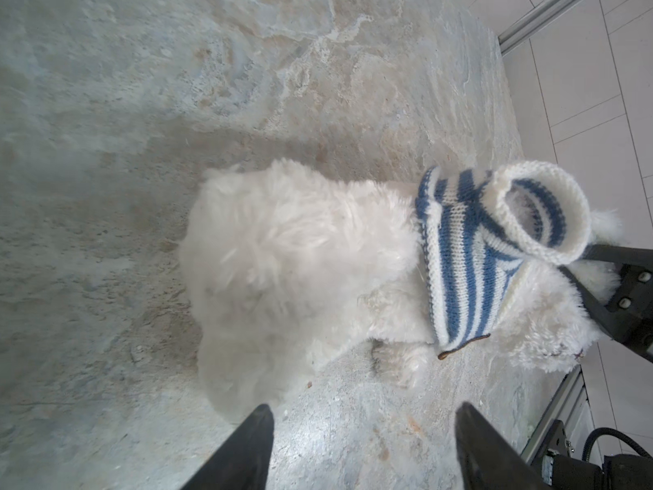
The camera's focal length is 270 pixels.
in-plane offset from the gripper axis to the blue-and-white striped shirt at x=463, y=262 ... right: 0.056 meters and up: 0.021 meters
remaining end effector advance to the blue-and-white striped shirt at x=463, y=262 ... 0.069 meters
